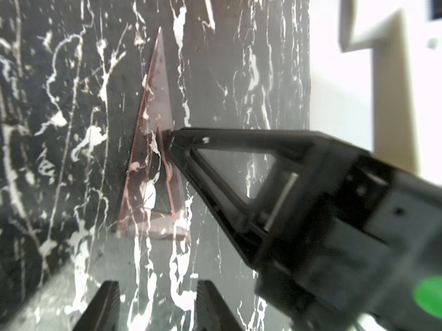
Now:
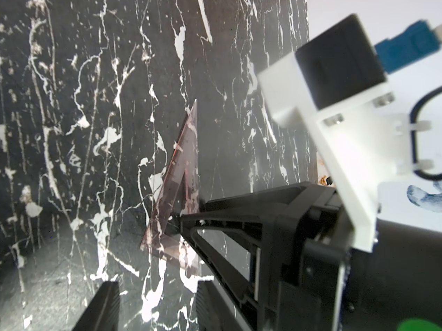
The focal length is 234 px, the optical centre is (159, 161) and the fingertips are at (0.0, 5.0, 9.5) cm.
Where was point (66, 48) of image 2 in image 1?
[36, 22]
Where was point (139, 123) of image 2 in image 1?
[130, 121]
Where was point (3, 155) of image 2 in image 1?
out of view
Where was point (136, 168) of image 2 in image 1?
[124, 175]
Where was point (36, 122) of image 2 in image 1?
out of view
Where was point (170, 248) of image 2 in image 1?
[160, 264]
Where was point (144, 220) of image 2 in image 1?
[132, 235]
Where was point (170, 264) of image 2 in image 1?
[161, 283]
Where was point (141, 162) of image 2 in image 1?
[131, 167]
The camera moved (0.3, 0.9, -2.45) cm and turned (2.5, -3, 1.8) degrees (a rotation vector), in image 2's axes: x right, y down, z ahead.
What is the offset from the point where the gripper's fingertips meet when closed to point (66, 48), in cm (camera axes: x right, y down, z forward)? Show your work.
Match in image 1: (36, 22)
Lens distortion: small
With the camera's turn undone = (36, 22) rotated by (-2.5, 3, -1.8) degrees = (50, 42)
Parallax in x = 50 - 66 = -16 px
Pixels from centre = 50 - 159 = -109 px
Depth = (focal length * move right - pixels from centre * move ahead) / parallax = (234 * 0.3 - (-109) * (-2.45)) / (-16) = (70.2 - 267.05) / (-16) = -196.85 / (-16) = 12.3 cm
Right of the camera: about -4.9 cm
Down from the camera: about -5.6 cm
Offset = (right, down, depth) - fingertips = (-4.9, -5.6, 12.3) - (0.0, 5.0, 9.5) = (-4.9, -10.6, 2.8) cm
Is that point where the fingertips would close? no
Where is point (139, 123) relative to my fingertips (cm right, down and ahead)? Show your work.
Match in image 1: (130, 121)
Lens distortion: small
With the camera's turn undone = (130, 121) rotated by (-2.5, 3, -1.8) degrees = (141, 132)
Parallax in y = 132 - 123 = 9 px, too small to triangulate
Depth: about 15.8 cm
Right of the camera: about -1.3 cm
Down from the camera: about -2.4 cm
Offset = (right, down, depth) - fingertips = (-1.3, -2.4, 15.8) - (0.0, 5.0, 9.5) = (-1.3, -7.4, 6.3) cm
Is that point where the fingertips would close? no
